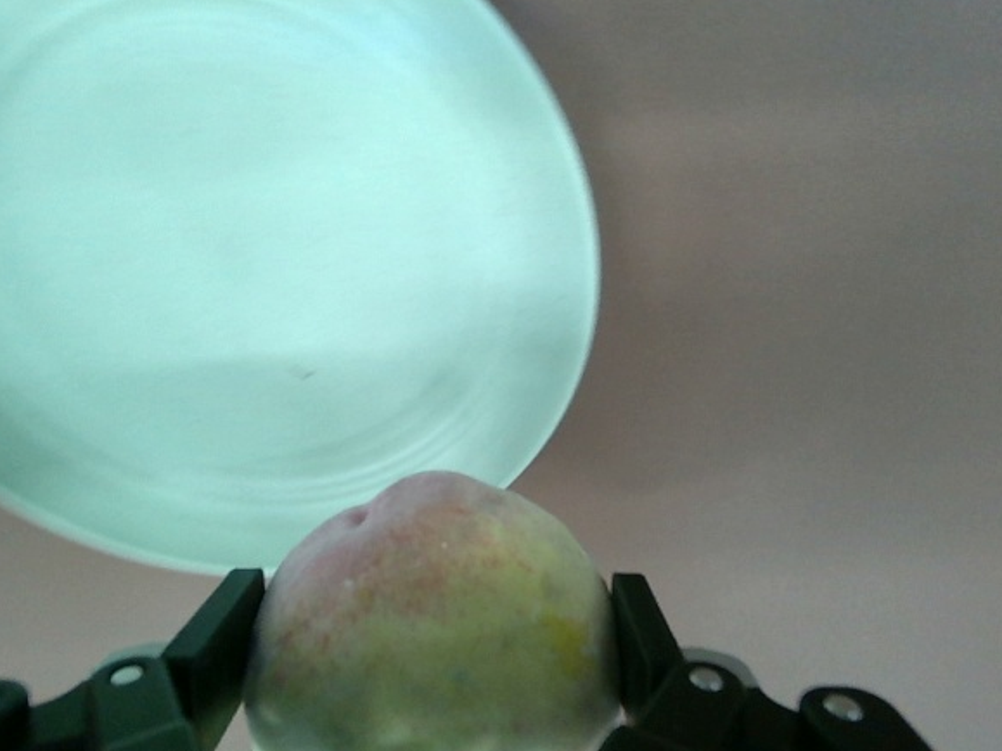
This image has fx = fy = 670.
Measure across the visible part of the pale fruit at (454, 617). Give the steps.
True span: about 7.1 cm
Endpoints: (258, 617), (610, 617)
Span in pixels = 610 - 258 = 352 px
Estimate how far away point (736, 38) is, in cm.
18.9
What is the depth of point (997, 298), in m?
0.233
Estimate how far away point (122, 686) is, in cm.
10.5
